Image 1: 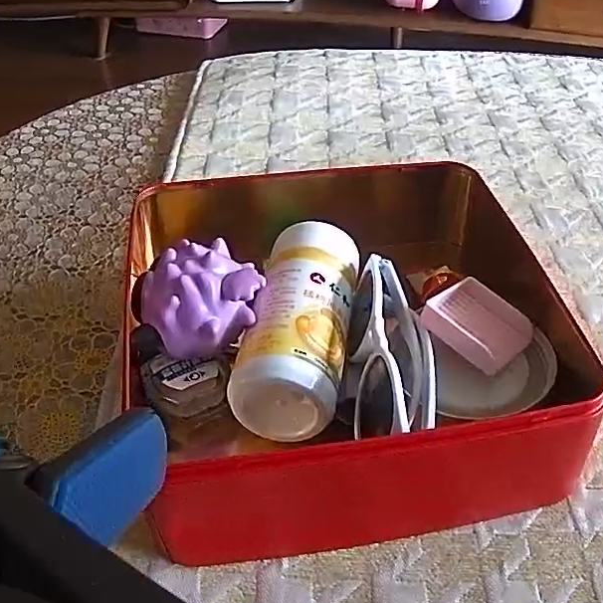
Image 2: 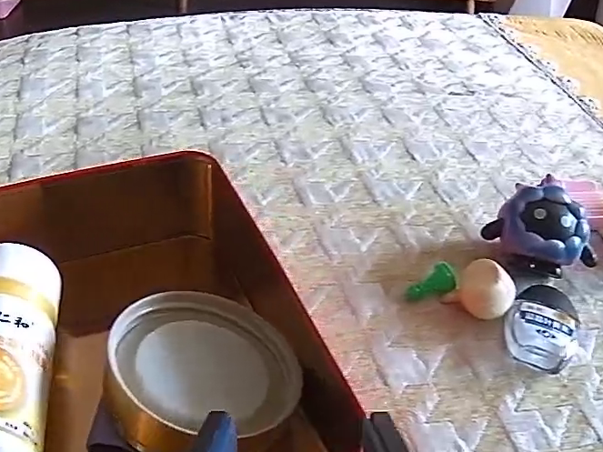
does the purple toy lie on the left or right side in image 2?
right
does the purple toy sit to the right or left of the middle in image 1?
left
